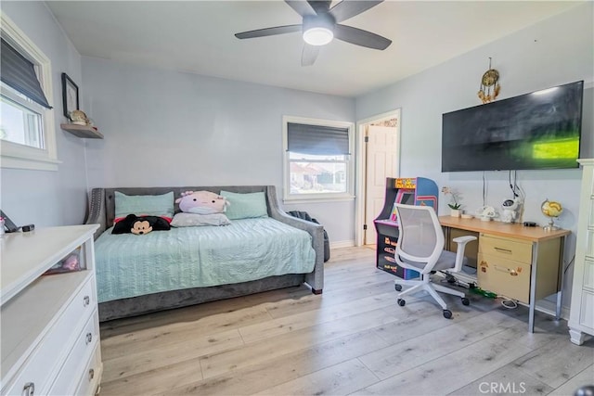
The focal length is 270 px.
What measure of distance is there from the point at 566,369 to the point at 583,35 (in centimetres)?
240

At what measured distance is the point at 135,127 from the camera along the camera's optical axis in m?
3.19

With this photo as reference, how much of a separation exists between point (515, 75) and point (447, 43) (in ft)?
2.24

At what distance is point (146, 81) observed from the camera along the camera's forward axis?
320 centimetres

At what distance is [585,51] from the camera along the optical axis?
2053 millimetres

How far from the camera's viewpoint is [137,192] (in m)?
3.15

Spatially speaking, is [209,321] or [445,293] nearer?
[209,321]

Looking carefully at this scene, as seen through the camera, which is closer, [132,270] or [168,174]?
[132,270]

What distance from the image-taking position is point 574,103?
6.43ft

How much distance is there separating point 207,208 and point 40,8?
2.10 m

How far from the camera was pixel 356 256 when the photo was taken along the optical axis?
3957 millimetres

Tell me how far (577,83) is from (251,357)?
300cm

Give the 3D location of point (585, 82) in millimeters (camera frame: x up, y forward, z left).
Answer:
(897, 2061, -2227)

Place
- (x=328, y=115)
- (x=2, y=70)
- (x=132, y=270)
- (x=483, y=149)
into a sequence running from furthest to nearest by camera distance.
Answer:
(x=328, y=115) → (x=483, y=149) → (x=132, y=270) → (x=2, y=70)

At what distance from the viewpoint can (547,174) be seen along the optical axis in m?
2.27

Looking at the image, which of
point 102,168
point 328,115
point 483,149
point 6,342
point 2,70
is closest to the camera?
point 6,342

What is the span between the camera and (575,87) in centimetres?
195

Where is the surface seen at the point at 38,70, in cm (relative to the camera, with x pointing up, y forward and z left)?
(97, 203, 197)

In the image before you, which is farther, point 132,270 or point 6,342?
point 132,270

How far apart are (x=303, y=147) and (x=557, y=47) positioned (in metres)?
2.82

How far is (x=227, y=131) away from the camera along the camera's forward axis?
3.62m

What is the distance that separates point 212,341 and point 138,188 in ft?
6.95

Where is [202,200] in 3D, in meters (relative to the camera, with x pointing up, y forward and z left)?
(-0.03, 3.18, 1.12)
